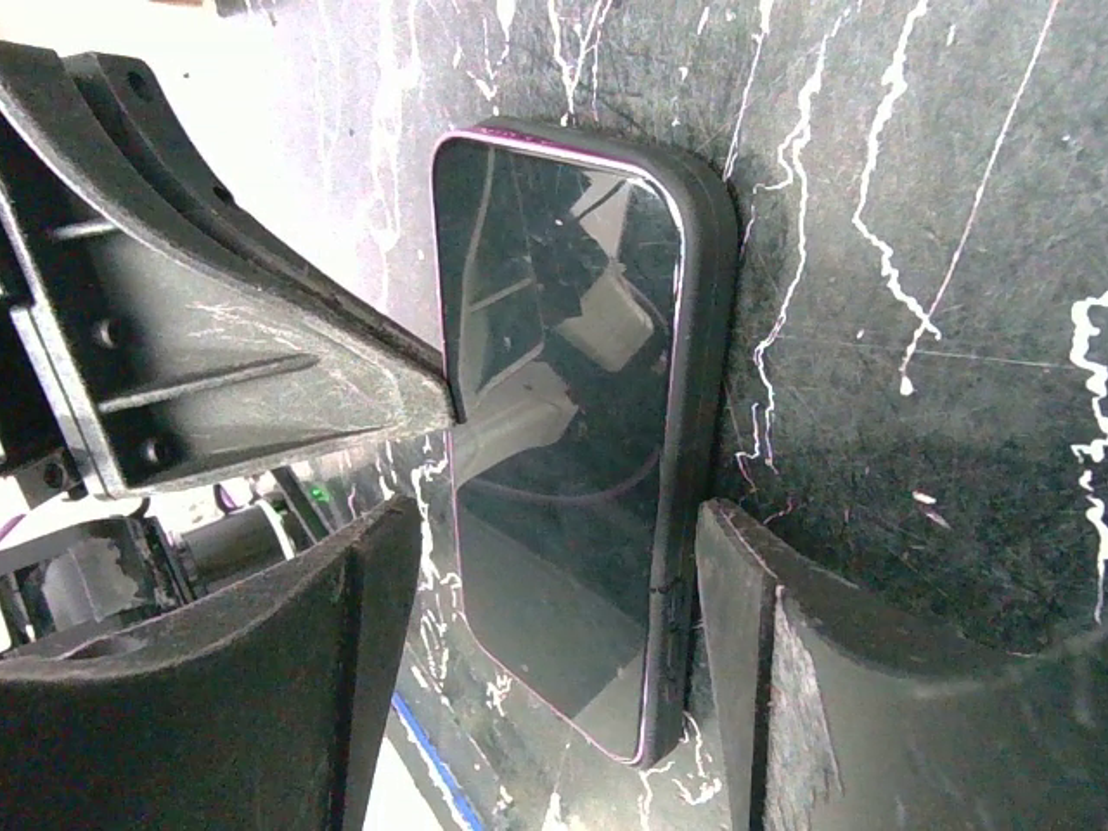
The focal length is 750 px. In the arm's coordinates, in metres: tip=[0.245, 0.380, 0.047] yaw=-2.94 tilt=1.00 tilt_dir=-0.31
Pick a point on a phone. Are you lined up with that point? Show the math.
Phone: at (584, 220)
Going straight down, the gripper lands at: (606, 491)
Gap right in the picture ≈ -0.007 m
Gap up in the picture ≈ 0.055 m
Picture right, in the arm's axes = (cos(yaw), sin(yaw)) = (cos(-2.94), sin(-2.94)) = (-0.980, -0.200)
Picture up, in the arm's axes = (-sin(yaw), cos(yaw)) = (0.200, -0.980)
Move = gap right × picture right + gap up × picture up = -0.007 × (-0.980, -0.200) + 0.055 × (0.200, -0.980) = (0.018, -0.052) m
New position = tip + move = (0.245, 0.380) + (0.018, -0.052) = (0.263, 0.328) m
Distance to move = √(0.018² + (-0.052)²) = 0.055 m
Lined up (within 0.02 m)? 0.055 ≥ 0.02, so no
